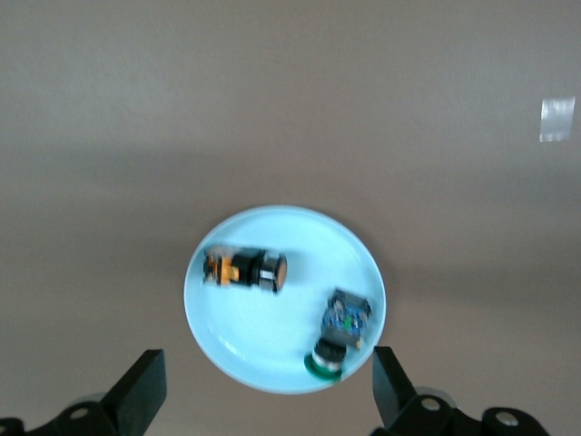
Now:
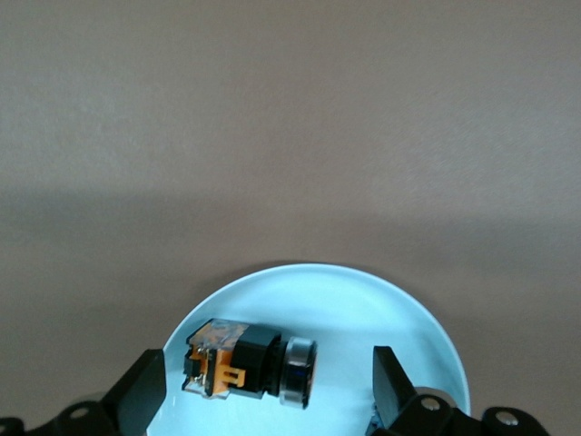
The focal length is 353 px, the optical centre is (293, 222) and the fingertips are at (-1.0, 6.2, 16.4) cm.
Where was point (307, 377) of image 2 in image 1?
[274, 275]
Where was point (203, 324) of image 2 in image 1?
[215, 245]
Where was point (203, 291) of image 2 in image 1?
[215, 224]
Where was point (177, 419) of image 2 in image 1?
[202, 299]
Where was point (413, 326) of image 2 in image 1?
[351, 249]
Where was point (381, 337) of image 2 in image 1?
[331, 256]
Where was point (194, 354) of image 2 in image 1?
[209, 262]
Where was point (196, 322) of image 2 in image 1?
[210, 244]
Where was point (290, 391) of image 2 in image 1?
[265, 284]
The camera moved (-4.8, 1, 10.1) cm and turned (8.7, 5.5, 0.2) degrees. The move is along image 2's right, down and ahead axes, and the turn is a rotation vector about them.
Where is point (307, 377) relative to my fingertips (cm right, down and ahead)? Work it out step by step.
In image 1: (274, 275)
Lens distortion: small
Without the rotation = (274, 275) rotated by (-8.7, -5.5, -0.2) degrees = (239, 333)
Shift in x = 239 - 307 = -68 px
Pixels from centre = 239 - 293 = -54 px
Depth = (focal length * move right - pixels from centre * move ahead) / shift = (353 * (-4.8) - (-54) * 10.1) / (-68) = (-1694.4 - (-545.4)) / (-68) = -1149 / (-68) = 16.9 cm
Right of the camera = (x - centre x) * depth / focal length = (307 - 293) * 16.9 / 353 = 0.7 cm
Down from the camera = (y - centre y) * depth / focal length = (377 - 222) * 16.9 / 353 = 7.4 cm
Offset = (right, down, depth) - fingertips = (0.7, 7.4, 16.9) - (-1.0, 6.2, 16.4) = (1.7, 1.2, 0.5) cm
Would the fingertips close on that exact spot? maybe
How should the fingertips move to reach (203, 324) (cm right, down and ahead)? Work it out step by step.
In image 1: (215, 245)
Lens distortion: small
Without the rotation = (215, 245) rotated by (-8.7, -5.5, -0.2) degrees = (177, 302)
Shift in x = 177 - 203 = -26 px
Pixels from centre = 177 - 293 = -116 px
Depth = (focal length * move right - pixels from centre * move ahead) / shift = (353 * (-4.8) - (-116) * 10.1) / (-26) = (-1694.4 - (-1171.6)) / (-26) = -522.8 / (-26) = 20.1 cm
Right of the camera = (x - centre x) * depth / focal length = (203 - 293) * 20.1 / 353 = -5.1 cm
Down from the camera = (y - centre y) * depth / focal length = (324 - 222) * 20.1 / 353 = 5.8 cm
Offset = (right, down, depth) - fingertips = (-5.1, 5.8, 20.1) - (-1.0, 6.2, 16.4) = (-4.1, -0.4, 3.7) cm
Would the fingertips close on that exact spot? no
